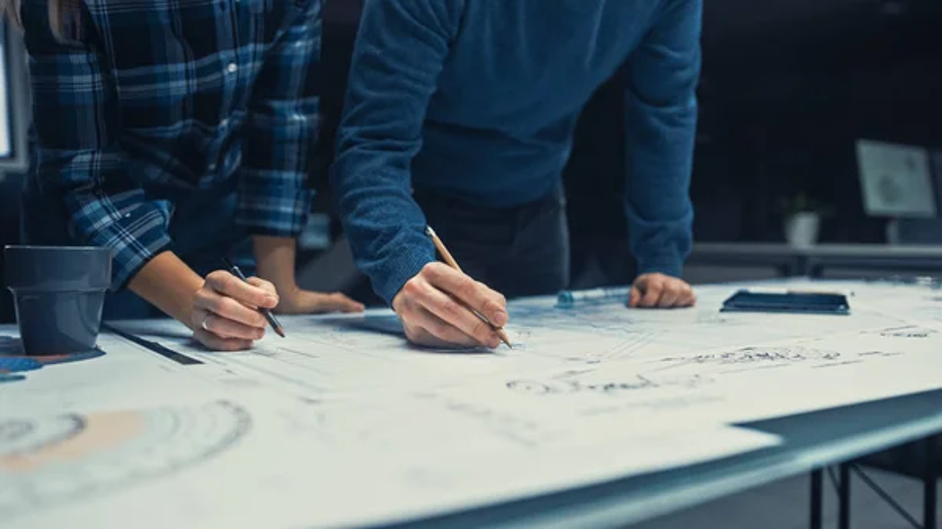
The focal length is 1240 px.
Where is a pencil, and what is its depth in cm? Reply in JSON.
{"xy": [457, 267], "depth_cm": 117.0}
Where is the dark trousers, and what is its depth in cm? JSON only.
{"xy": [504, 242], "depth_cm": 175.7}
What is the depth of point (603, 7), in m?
1.43
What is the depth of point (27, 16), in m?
1.22
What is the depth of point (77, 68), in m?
1.25
